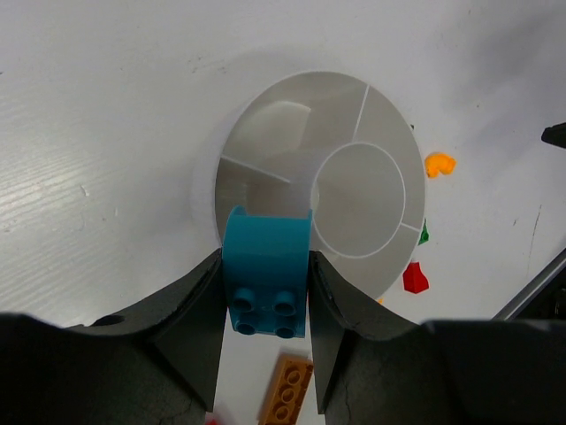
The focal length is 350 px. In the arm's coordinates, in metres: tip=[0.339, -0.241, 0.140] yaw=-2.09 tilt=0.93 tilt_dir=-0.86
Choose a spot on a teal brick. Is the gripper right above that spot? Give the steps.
Teal brick: pixel (267, 274)
Spot straight below the gripper: (268, 255)
Error right in the image ≈ -0.008 m
Error up in the image ≈ -0.004 m
Image right, in the arm's axes = (cos(yaw), sin(yaw)) = (cos(-2.09), sin(-2.09)) = (-0.496, -0.868)
Image up, in the arm's axes = (-sin(yaw), cos(yaw)) = (0.868, -0.496)
Move = error right · image right + error up · image up = -0.008 · (-0.496, -0.868) + (-0.004) · (0.868, -0.496) = (0.000, 0.009) m
Target = tip + move = (0.339, -0.241) + (0.000, 0.009) = (0.339, -0.232) m
Distance to move = √(0.000² + 0.009²) = 0.009 m
Lined up (within 0.02 m)? 0.009 < 0.02, so yes
